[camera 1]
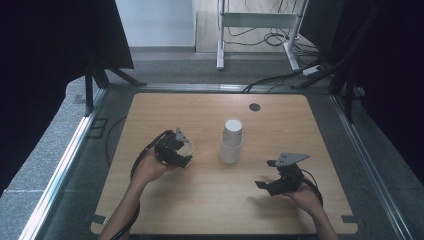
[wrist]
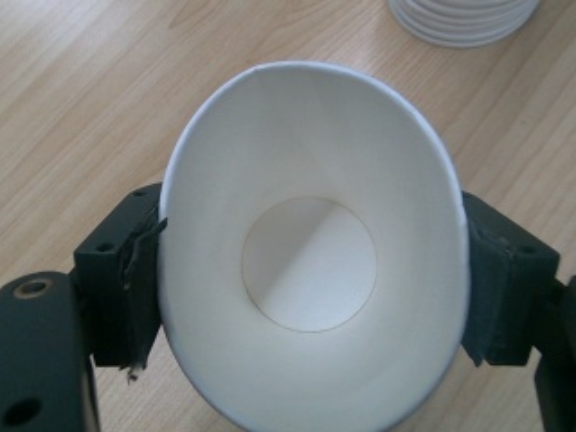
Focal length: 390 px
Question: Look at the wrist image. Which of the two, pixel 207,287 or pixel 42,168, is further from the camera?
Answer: pixel 42,168

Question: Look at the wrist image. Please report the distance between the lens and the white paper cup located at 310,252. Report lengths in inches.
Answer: 5.1

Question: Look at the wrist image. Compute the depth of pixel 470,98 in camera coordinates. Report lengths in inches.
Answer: 7.3

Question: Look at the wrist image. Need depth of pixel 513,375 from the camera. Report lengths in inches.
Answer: 6.0

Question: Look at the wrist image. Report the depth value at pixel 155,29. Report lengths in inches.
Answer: 8.7

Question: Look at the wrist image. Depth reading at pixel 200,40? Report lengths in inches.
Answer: 8.5

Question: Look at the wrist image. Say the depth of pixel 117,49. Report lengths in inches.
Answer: 8.7

